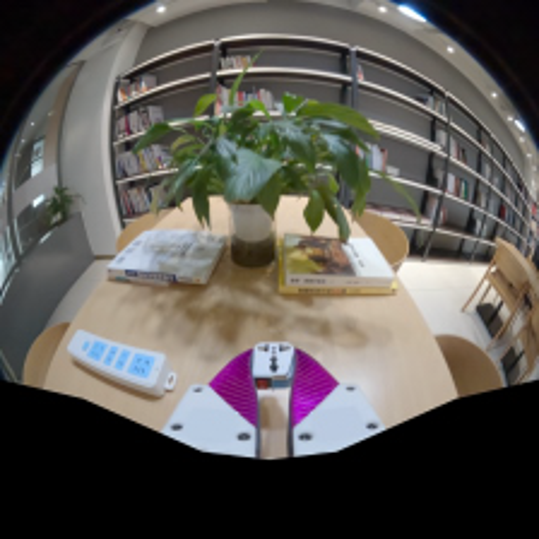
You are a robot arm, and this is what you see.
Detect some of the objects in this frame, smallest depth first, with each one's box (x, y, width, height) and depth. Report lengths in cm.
- white power strip: [67, 330, 109, 67]; 19.6 cm
- book: [277, 241, 120, 55]; 36.1 cm
- book: [284, 233, 111, 56]; 38.2 cm
- book: [108, 229, 118, 55]; 40.5 cm
- wooden chair: [116, 209, 57, 44]; 68.6 cm
- wooden chair: [356, 212, 53, 60]; 69.6 cm
- book: [128, 111, 12, 24]; 124.0 cm

